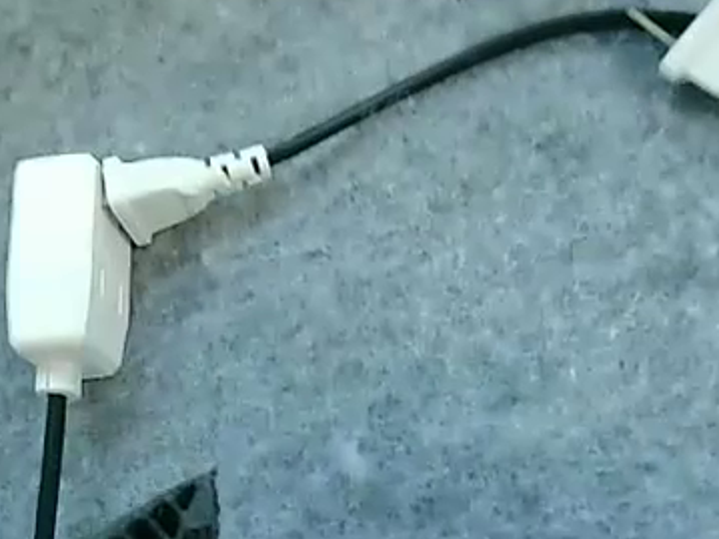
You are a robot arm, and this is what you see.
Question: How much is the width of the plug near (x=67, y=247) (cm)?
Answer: 3.0 cm

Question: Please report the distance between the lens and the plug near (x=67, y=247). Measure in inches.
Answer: 8.0 in

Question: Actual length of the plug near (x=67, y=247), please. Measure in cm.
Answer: 5.6 cm

